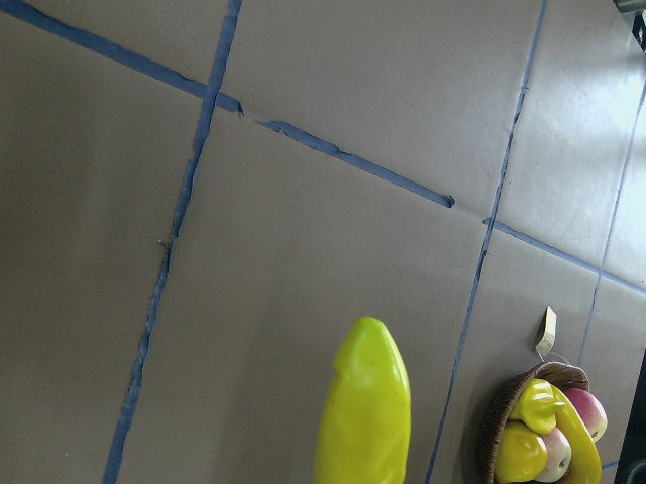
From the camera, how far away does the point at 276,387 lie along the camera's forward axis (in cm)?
40.5

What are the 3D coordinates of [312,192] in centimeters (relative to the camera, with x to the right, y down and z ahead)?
(-0.9, -4.5, 39.9)

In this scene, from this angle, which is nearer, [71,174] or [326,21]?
[71,174]

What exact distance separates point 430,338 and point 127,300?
0.348m

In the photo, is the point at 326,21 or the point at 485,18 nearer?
the point at 326,21

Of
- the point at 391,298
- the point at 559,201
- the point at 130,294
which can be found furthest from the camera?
the point at 559,201

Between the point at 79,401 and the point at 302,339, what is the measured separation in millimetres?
180

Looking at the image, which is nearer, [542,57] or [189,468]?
[189,468]

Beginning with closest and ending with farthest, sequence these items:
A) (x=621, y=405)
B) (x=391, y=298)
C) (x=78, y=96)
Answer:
(x=78, y=96), (x=391, y=298), (x=621, y=405)

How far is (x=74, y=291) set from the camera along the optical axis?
29.0cm

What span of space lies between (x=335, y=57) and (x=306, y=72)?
34mm

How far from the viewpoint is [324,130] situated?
39.8cm

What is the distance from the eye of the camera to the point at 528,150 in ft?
2.038

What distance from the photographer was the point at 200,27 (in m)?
0.317

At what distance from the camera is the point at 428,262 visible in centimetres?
51.7

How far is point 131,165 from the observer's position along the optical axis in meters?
0.302

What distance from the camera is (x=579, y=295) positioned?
802 mm

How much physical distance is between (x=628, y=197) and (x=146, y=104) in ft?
2.983

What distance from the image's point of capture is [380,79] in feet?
1.413

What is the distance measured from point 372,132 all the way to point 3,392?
0.342m

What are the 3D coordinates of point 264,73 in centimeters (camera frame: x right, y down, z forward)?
(-4.4, -12.9, 35.4)

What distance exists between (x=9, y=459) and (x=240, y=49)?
30.5 cm

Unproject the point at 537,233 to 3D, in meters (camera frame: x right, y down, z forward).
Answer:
(0.306, -0.016, 0.671)
